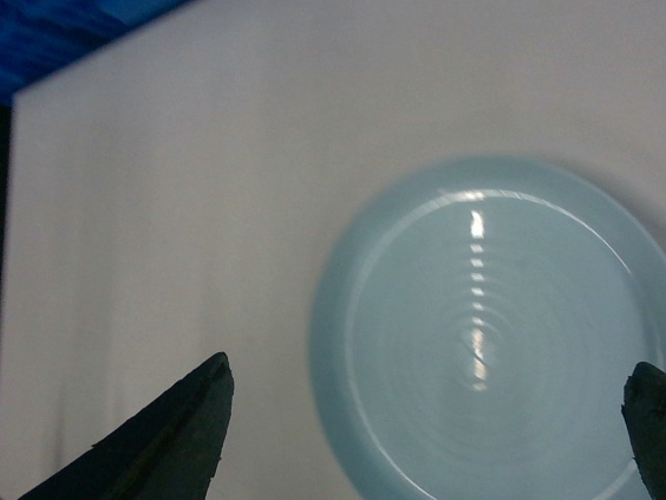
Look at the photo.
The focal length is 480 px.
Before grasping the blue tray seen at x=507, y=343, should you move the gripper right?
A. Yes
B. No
A
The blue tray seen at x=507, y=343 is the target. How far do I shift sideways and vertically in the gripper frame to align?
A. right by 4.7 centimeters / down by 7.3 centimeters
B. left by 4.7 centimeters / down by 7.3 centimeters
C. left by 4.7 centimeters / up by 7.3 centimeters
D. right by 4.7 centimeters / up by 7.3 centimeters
A
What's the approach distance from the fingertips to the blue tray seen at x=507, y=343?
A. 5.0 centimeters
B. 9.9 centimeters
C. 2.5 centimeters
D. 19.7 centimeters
B
